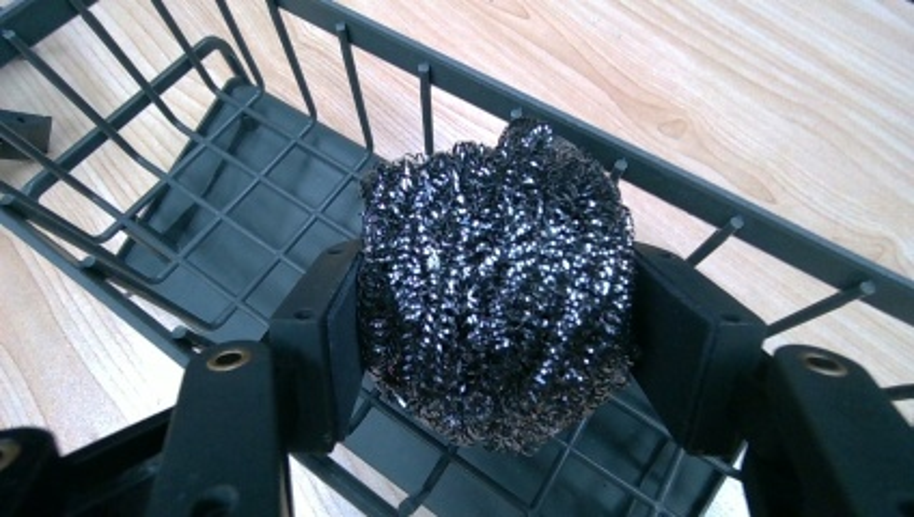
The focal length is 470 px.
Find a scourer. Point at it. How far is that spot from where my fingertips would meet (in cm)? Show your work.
Where the fingertips would meet: pixel (493, 285), depth ~ 11.2 cm
Scourer: pixel (496, 274), depth ~ 8.0 cm
Ahead = object depth - fingertip depth = 8.0 - 11.2 = -3.2 cm
Right of the fingertips ~ -0.2 cm
Down from the fingertips ~ -0.4 cm
Total distance = sqrt(ahead**2 + right**2 + down**2) = sqrt((-3.2)**2 + (-0.2)**2 + (-0.4)**2) = 3.2 cm
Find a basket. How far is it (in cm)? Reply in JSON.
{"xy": [208, 240], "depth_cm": 18.8}
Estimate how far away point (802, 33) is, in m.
0.263
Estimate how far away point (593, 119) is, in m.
0.237
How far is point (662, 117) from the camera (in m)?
0.238
